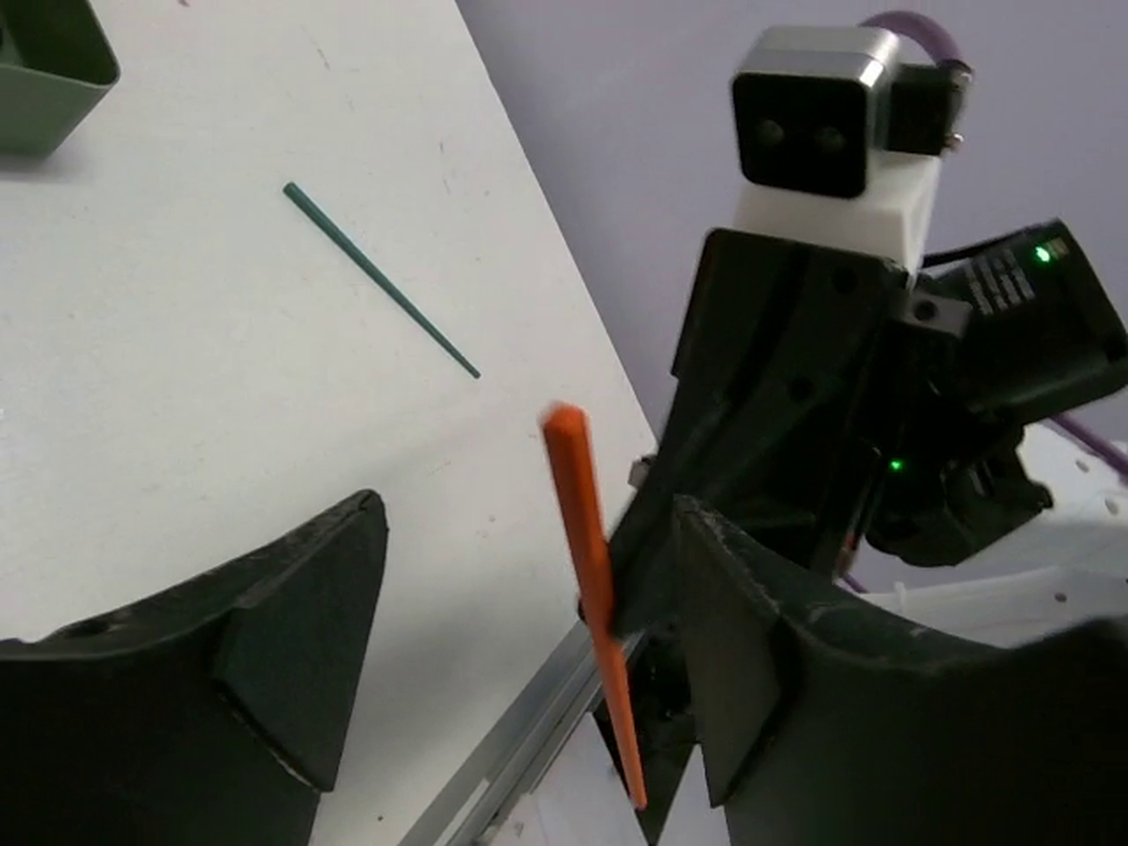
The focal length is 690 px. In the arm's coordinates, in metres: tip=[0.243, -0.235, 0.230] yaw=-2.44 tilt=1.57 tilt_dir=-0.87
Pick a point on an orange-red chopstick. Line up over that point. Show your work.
Orange-red chopstick: pixel (587, 573)
Going straight down, the gripper lands at: (54, 694)
Gap right in the image ≈ 0.016 m
Gap up in the image ≈ -0.011 m (as if seen from straight overhead; perspective puts the point's pixel above the landing spot)
Image right, in the arm's axes = (cos(yaw), sin(yaw)) = (cos(-2.44), sin(-2.44)) = (-0.764, -0.645)
Image up, in the arm's axes = (-sin(yaw), cos(yaw)) = (0.645, -0.764)
Move = gap right * image right + gap up * image up = 0.016 * (-0.764, -0.645) + (-0.011) * (0.645, -0.764) = (-0.019, -0.002) m
Target = tip + move = (0.243, -0.235) + (-0.019, -0.002) = (0.224, -0.237) m
Distance to move = sqrt((-0.019)^2 + (-0.002)^2) = 0.019 m
Lined up before the move (within 0.02 m)? 0.019 < 0.02, so yes
